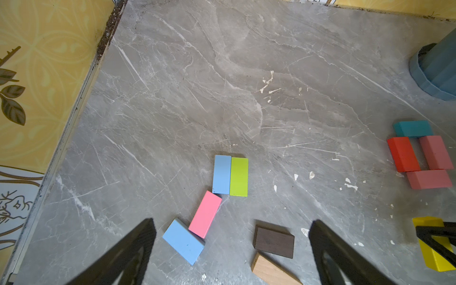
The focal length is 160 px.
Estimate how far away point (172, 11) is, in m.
0.395
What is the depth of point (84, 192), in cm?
26.8
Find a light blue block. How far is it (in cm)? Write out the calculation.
Position in the image: (181, 239)
Opposite edges: (168, 227), (199, 254)
Span in pixels = sqrt((199 - 168)^2 + (254 - 227)^2) = 41 px
Physical span ≈ 6.0 cm
Distance = focal length * physical span / span in pixels = 160 * 6.0 / 41 = 23.4 cm
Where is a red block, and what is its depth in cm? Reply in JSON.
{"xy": [406, 161], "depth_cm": 29.2}
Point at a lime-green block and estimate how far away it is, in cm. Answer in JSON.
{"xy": [239, 163], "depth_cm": 27.7}
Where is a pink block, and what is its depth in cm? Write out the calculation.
Position in the image: (208, 208)
Opposite edges: (196, 210), (213, 218)
Span in pixels = sqrt((213 - 196)^2 + (218 - 210)^2) = 19 px
Physical span ≈ 2.9 cm
Distance = focal length * physical span / span in pixels = 160 * 2.9 / 19 = 24.4 cm
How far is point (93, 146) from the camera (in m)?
0.291
